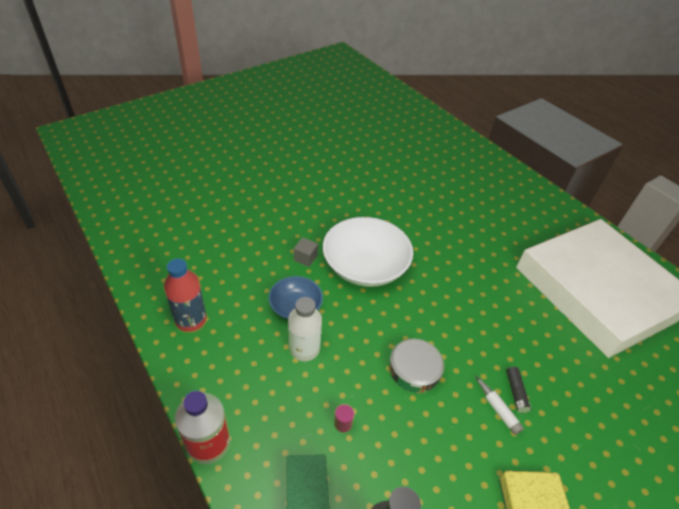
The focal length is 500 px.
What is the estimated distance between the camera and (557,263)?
96.5 centimetres

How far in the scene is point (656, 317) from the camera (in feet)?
2.932

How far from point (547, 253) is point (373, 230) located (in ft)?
1.074

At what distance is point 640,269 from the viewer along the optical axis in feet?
3.173

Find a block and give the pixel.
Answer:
(306, 251)

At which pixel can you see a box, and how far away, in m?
[607, 286], 0.934 m

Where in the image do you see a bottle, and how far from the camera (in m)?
(305, 330), 0.781 m

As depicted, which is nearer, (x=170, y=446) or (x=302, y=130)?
(x=302, y=130)

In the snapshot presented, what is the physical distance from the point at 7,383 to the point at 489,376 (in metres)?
1.716

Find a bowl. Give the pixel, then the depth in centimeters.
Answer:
(367, 251), 101.9 centimeters

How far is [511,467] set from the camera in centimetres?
75.3

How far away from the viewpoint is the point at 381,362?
0.854m

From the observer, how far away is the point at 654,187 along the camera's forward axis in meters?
2.120

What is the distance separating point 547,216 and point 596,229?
114 millimetres

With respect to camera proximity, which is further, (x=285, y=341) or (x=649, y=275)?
(x=649, y=275)

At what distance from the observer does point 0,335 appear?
1867 mm

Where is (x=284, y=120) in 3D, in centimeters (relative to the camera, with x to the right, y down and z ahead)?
(-14.5, -35.6, 132.9)

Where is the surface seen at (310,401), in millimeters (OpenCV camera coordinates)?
(-47, 232, 797)

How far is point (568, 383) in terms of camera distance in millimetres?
854

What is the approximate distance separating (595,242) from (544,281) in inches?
5.54

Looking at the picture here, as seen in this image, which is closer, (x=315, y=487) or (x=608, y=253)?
(x=315, y=487)
